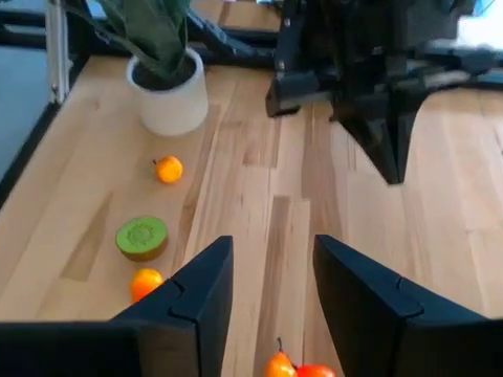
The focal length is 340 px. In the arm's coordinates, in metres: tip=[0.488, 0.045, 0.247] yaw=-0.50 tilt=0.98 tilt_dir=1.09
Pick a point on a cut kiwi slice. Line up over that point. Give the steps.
Cut kiwi slice: at (143, 231)
Where the gripper would land: (267, 365)
Gap right in the picture ≈ -0.126 m
Gap up in the picture ≈ 0.119 m
Picture right, in the arm's axes = (cos(yaw), sin(yaw)) = (cos(-0.50), sin(-0.50)) = (0.878, -0.479)
Picture up, in the arm's axes = (-sin(yaw), cos(yaw)) = (0.479, 0.878)
Move = gap right · picture right + gap up · picture up = -0.126 · (0.878, -0.479) + 0.119 · (0.479, 0.878) = (-0.054, 0.165) m
New position = tip + move = (0.488, 0.045) + (-0.054, 0.165) = (0.434, 0.210) m
Distance to move = √((-0.054)² + 0.165²) = 0.174 m
Lined up to begin with (within 0.02 m)? 0.174 ≥ 0.02, so no
